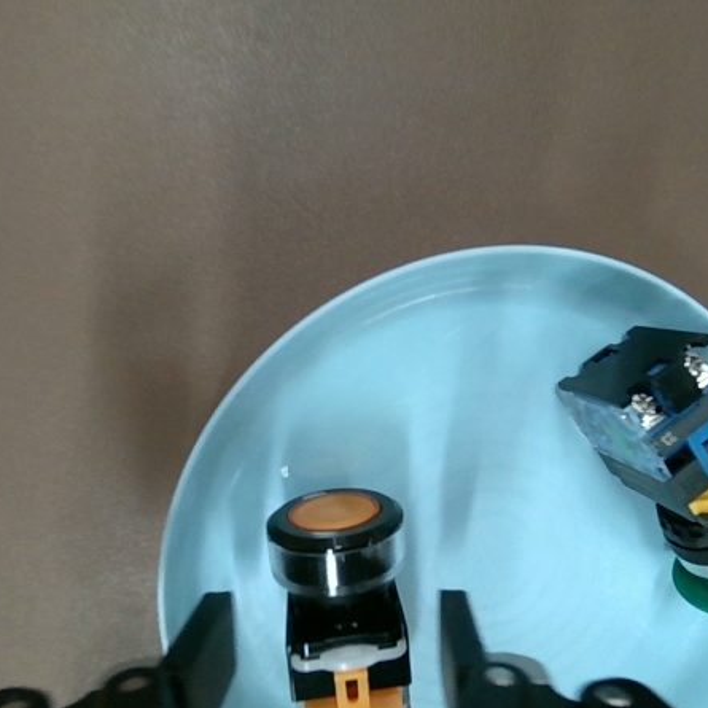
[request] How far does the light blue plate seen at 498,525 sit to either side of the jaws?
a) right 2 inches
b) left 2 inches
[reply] a
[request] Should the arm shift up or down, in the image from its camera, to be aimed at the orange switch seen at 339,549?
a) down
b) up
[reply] b
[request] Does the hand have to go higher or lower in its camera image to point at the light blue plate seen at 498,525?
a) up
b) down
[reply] a
